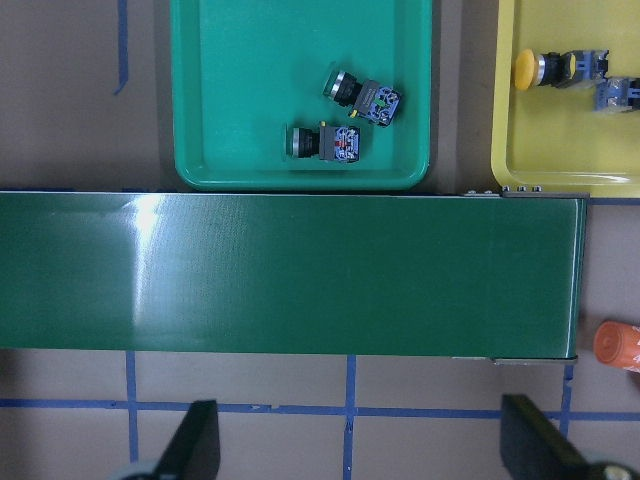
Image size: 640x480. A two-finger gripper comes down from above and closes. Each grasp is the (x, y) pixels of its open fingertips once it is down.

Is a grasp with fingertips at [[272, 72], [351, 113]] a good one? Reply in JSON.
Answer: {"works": false, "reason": "finger_hits_object"}

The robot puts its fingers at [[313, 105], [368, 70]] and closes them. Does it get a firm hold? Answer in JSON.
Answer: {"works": true}

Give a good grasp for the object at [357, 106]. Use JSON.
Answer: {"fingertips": [[319, 82], [396, 125]]}

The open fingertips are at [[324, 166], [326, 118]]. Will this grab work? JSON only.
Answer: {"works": true}

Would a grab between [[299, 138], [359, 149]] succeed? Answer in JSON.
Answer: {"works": false, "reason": "finger_hits_object"}

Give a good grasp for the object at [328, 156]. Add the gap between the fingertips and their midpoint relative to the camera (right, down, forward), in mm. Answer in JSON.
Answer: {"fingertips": [[321, 171], [323, 113]], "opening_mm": 58, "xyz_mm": [0, -100, 477]}

